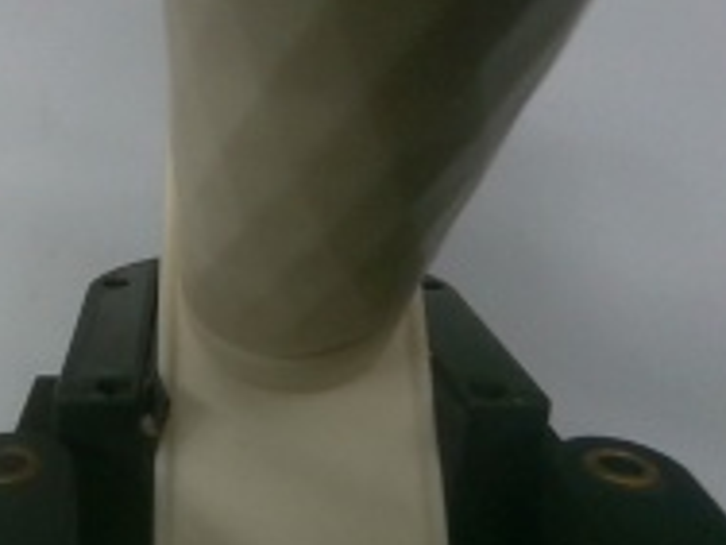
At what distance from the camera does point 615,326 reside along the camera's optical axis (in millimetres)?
187

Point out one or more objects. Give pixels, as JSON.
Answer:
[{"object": "red-tipped cream handle", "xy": [368, 59]}]

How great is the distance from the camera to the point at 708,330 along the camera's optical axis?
7.43 inches

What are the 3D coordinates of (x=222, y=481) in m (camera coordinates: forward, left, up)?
(0.078, 0.013, -0.020)

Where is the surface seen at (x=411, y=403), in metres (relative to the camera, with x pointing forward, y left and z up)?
(0.084, -0.004, -0.013)

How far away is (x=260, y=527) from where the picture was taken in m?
0.08

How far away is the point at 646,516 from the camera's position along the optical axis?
0.07 m

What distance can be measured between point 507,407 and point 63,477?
0.04 m

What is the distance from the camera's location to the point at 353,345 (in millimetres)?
83

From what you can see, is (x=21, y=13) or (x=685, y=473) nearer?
(x=685, y=473)

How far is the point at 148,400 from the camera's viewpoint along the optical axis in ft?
0.26

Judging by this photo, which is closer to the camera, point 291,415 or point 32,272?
point 291,415

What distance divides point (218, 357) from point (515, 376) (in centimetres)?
2.9

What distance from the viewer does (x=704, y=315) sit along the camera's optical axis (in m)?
0.19

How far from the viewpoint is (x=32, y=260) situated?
0.18 meters

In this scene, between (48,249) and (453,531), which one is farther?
(48,249)
